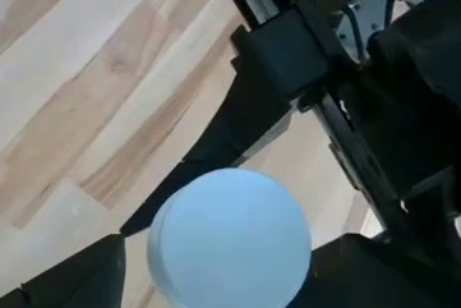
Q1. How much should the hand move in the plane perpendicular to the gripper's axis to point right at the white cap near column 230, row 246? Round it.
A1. left: 0.00 meters / up: 0.01 meters

